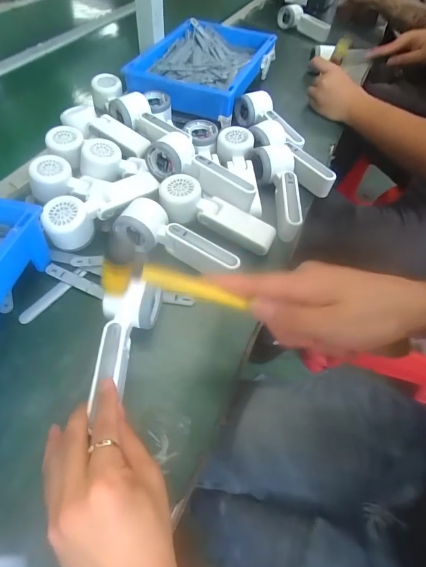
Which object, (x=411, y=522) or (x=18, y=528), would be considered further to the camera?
(x=411, y=522)

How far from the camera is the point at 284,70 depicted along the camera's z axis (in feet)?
3.290

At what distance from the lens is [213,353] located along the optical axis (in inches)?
16.00

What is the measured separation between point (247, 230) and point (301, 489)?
12.01 inches

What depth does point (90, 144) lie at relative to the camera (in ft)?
1.584

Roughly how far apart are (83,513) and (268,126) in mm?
544

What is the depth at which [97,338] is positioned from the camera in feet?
1.284

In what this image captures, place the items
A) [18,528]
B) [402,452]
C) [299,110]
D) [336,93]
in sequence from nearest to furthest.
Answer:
[18,528] → [402,452] → [336,93] → [299,110]

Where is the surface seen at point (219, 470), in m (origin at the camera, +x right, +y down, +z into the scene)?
(0.005, 0.217, 0.454)

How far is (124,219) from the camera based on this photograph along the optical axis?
0.416 meters

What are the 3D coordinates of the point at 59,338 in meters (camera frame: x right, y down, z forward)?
(-0.171, 0.057, 0.391)

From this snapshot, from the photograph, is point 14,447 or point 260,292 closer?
point 260,292

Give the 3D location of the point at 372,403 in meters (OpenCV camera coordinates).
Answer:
(0.193, 0.141, 0.473)

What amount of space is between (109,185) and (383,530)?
0.497 meters

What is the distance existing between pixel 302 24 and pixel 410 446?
3.408 feet

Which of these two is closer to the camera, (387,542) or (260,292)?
(260,292)

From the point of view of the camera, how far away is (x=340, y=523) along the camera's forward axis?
423 mm

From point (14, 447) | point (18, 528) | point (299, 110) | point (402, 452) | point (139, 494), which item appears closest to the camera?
point (139, 494)

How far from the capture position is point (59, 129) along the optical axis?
0.502m

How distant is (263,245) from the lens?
460 mm

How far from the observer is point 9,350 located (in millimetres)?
376

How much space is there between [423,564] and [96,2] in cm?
200.5

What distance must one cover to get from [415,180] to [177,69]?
20.67 inches
